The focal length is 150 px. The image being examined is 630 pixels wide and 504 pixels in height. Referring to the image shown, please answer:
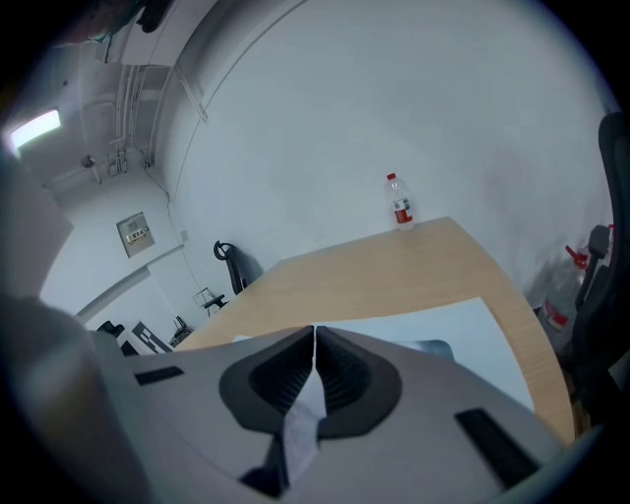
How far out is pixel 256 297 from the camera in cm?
60.7

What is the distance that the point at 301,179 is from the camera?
0.700 metres

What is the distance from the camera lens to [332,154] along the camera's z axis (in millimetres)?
584

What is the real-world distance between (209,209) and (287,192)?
942 millimetres

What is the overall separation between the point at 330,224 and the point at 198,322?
239.5 centimetres

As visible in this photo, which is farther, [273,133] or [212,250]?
[212,250]

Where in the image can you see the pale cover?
(463,325)

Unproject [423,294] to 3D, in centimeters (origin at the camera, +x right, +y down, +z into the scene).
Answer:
(21.4, 8.6, 25.4)

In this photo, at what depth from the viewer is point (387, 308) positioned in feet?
0.892

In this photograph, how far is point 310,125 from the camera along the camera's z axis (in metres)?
0.555

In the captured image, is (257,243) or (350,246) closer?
(350,246)

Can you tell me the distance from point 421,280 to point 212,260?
6.508ft

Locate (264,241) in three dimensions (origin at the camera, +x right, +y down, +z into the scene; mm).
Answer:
(-378, -74, 1031)

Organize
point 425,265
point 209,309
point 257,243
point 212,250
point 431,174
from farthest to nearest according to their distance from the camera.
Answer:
point 209,309 > point 212,250 > point 257,243 > point 431,174 > point 425,265

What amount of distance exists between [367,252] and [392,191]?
0.263 meters

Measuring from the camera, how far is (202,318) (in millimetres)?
1790

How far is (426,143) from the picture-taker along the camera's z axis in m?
0.407

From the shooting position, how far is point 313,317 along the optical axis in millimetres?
345
